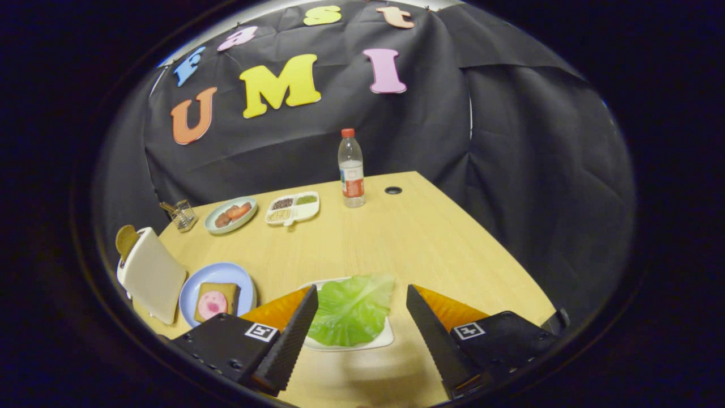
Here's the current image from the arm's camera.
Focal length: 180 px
Camera-to-white tray located at [380, 341] range? Tell me briefly.
Answer: It's 17.6 cm away.
What's the z-distance of the bottle located at [351, 169] from the camera? Tell me briefly.
Answer: Roughly 44.5 cm from the viewpoint.
Please tell me the depth of the leafy greens located at [352, 310] as seen from the camera. Tell me briefly.
Answer: About 22.1 cm.
What distance is pixel [447, 169] from the camera at? Tell me briefly.
Answer: Maybe 85.7 cm.
